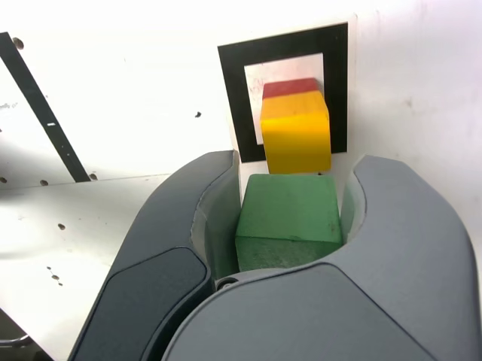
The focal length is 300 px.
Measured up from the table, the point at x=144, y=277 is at 20.3 cm.
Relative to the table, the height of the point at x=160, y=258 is 19.7 cm.
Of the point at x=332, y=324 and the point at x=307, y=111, the point at x=332, y=324 is higher.
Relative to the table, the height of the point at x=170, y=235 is 19.0 cm.
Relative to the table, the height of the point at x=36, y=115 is 0.0 cm.
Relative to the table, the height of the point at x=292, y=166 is 7.8 cm.
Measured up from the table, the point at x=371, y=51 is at 0.0 cm.
